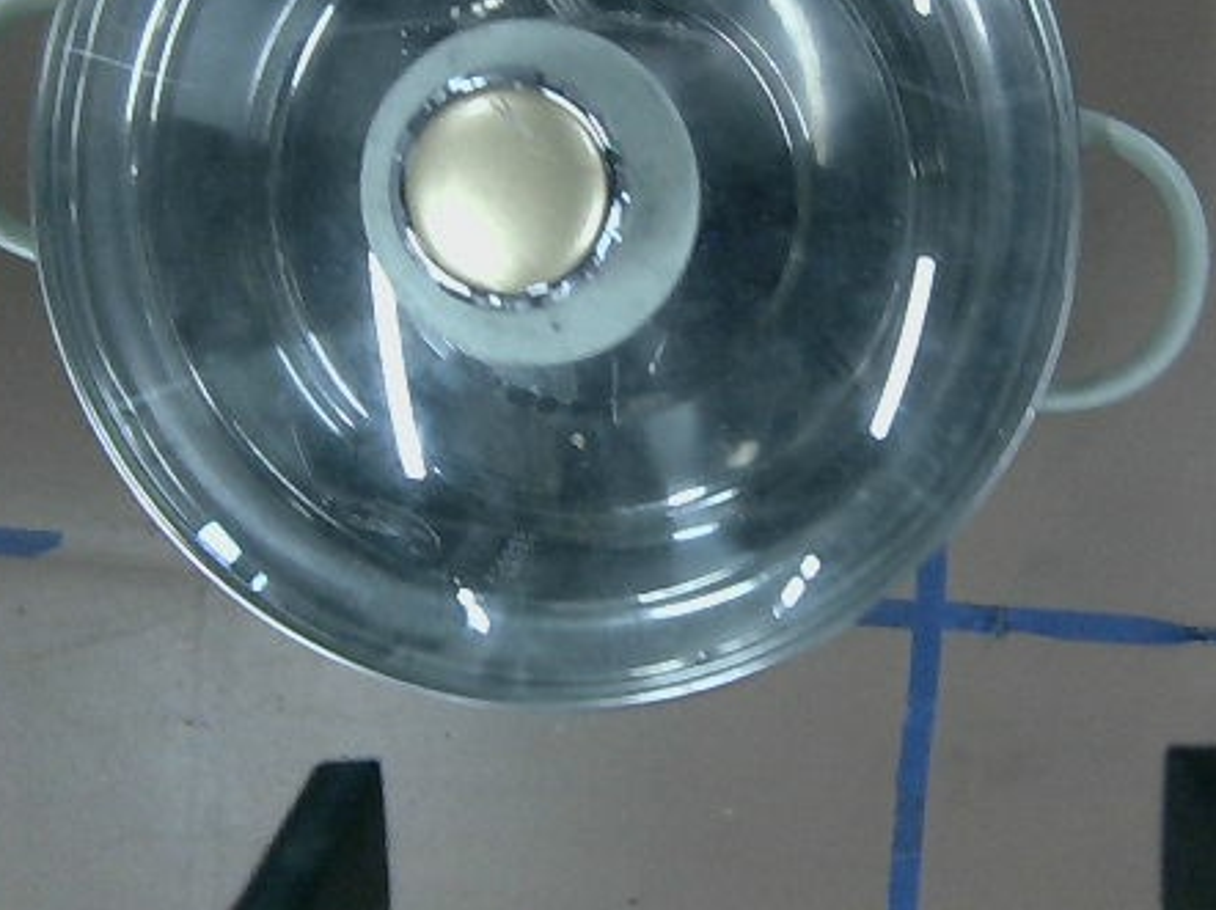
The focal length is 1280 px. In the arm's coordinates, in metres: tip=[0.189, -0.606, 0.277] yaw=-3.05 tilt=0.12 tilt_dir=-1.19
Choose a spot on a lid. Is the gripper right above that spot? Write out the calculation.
Lid: pixel (559, 125)
Where the gripper would land: (744, 555)
Error right in the image ~ -0.033 m
Error up in the image ~ 0.092 m
Image right, in the arm's axes = (cos(yaw), sin(yaw)) = (cos(-3.05), sin(-3.05)) = (-0.996, -0.091)
Image up, in the arm's axes = (-sin(yaw), cos(yaw)) = (0.091, -0.996)
Move = error right * image right + error up * image up = -0.033 * (-0.996, -0.091) + 0.092 * (0.091, -0.996) = (0.041, -0.089) m
New position = tip + move = (0.189, -0.606) + (0.041, -0.089) = (0.230, -0.695) m
Length of the move = sqrt(0.041**2 + (-0.089)**2) = 0.098 m
Lined up (within 0.02 m)? 0.098 >= 0.02, so no
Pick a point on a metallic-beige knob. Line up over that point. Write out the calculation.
Metallic-beige knob: pixel (504, 169)
Where the gripper would land: (744, 555)
Error right in the image ~ -0.042 m
Error up in the image ~ 0.085 m
Image right, in the arm's axes = (cos(yaw), sin(yaw)) = (cos(-3.05), sin(-3.05)) = (-0.996, -0.091)
Image up, in the arm's axes = (-sin(yaw), cos(yaw)) = (0.091, -0.996)
Move = error right * image right + error up * image up = -0.042 * (-0.996, -0.091) + 0.085 * (0.091, -0.996) = (0.050, -0.081) m
New position = tip + move = (0.189, -0.606) + (0.050, -0.081) = (0.239, -0.687) m
Length of the move = sqrt(0.050**2 + (-0.081)**2) = 0.095 m
Lined up before moving (within 0.02 m)? 0.095 >= 0.02, so no
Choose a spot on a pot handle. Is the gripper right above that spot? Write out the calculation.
Pot handle: pixel (20, 1)
Where the gripper would land: (744, 555)
Error right in the image ~ -0.172 m
Error up in the image ~ 0.137 m
Image right, in the arm's axes = (cos(yaw), sin(yaw)) = (cos(-3.05), sin(-3.05)) = (-0.996, -0.091)
Image up, in the arm's axes = (-sin(yaw), cos(yaw)) = (0.091, -0.996)
Move = error right * image right + error up * image up = -0.172 * (-0.996, -0.091) + 0.137 * (0.091, -0.996) = (0.184, -0.121) m
New position = tip + move = (0.189, -0.606) + (0.184, -0.121) = (0.373, -0.727) m
Length of the move = sqrt(0.184**2 + (-0.121)**2) = 0.220 m
Lined up (within 0.02 m)? 0.220 >= 0.02, so no
